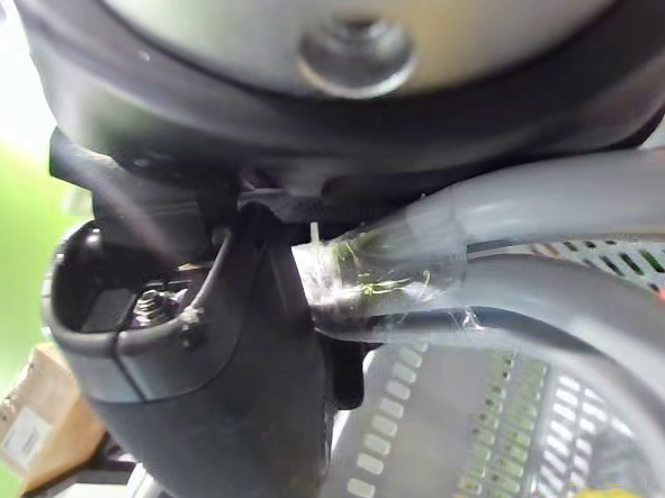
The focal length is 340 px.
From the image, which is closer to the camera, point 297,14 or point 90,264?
point 297,14

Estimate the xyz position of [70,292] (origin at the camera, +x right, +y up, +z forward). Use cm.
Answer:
(-4.7, -0.8, 6.0)

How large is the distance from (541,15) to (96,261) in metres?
0.082

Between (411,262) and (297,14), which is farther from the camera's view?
(411,262)

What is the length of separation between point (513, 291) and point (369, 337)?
34mm

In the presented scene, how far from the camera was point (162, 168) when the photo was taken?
60mm

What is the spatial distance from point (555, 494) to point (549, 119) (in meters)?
0.325

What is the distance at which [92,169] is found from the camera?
0.062 meters

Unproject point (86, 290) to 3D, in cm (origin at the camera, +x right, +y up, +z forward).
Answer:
(-4.5, -0.8, 6.2)

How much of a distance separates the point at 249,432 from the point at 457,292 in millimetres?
49

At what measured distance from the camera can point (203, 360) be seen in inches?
2.09

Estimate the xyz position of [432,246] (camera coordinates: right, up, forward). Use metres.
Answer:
(0.019, 0.000, 0.066)

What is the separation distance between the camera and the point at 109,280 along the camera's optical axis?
65 mm

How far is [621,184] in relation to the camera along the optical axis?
5.0cm

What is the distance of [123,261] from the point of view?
65mm

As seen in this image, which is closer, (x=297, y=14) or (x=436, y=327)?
(x=297, y=14)

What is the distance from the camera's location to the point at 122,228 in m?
0.063

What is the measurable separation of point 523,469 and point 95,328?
0.334 metres

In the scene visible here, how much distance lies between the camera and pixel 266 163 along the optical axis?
2.26 inches

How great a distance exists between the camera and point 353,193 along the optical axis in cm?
6.5
